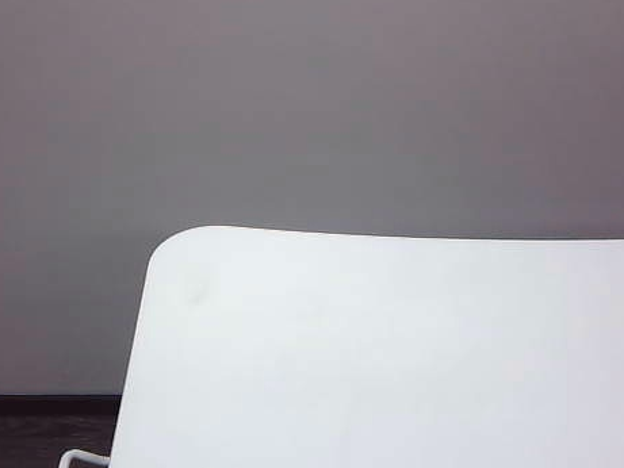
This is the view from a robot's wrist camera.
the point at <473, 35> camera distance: 70 cm
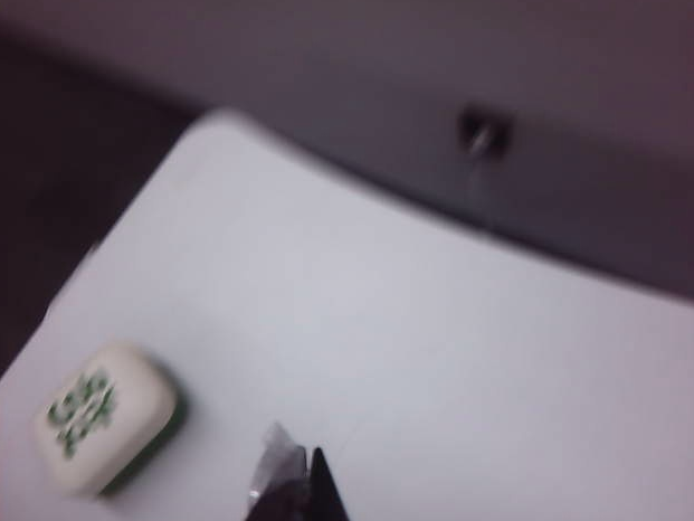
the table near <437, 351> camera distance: 42 cm
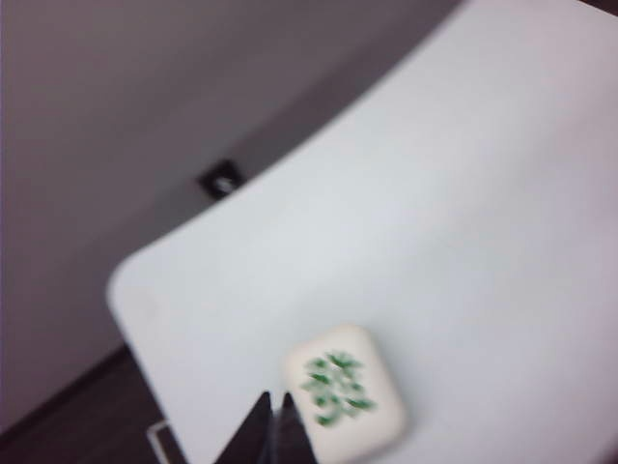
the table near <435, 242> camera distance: 47 cm
